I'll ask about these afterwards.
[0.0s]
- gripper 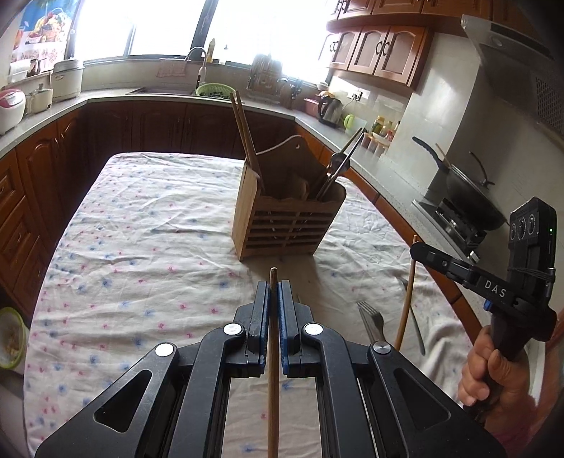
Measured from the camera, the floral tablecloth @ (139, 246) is 28.4 cm away.
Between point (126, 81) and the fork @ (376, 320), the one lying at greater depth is point (126, 81).
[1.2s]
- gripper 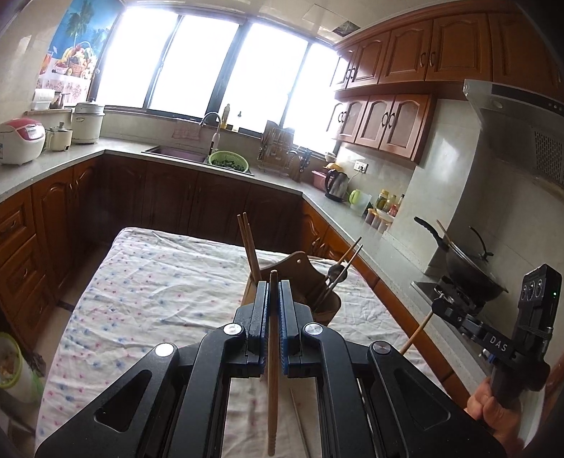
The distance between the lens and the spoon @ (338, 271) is 36.8 cm.
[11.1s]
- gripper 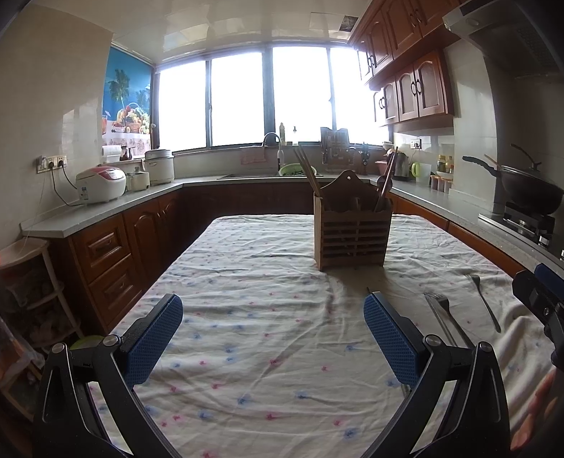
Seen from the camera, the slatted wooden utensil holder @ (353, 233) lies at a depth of 39.9 cm.
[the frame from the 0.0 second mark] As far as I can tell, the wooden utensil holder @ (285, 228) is 32.9 cm from the camera.
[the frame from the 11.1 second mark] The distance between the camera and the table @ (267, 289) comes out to 36.0 cm.
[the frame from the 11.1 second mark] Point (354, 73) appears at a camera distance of 189.4 cm.
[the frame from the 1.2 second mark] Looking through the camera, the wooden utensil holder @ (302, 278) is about 36.6 cm away.
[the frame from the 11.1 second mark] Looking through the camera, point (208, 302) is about 31.7 cm away.
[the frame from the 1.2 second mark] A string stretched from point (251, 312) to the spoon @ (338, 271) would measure 29.8 cm.
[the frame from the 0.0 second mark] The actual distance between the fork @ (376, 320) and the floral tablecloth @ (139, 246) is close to 38.7 cm.
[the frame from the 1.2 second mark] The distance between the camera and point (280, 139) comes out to 171.8 cm.
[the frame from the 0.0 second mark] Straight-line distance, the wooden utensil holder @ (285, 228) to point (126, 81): 197.4 cm.
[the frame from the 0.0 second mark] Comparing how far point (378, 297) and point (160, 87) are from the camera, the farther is point (160, 87).
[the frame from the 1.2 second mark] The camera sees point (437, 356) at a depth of 43.1 cm.
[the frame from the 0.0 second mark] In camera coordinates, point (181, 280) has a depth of 27.2 cm.
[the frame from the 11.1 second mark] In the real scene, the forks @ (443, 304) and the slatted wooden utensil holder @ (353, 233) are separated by 21.1 cm, point to point.
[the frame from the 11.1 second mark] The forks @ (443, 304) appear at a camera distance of 26.4 cm.
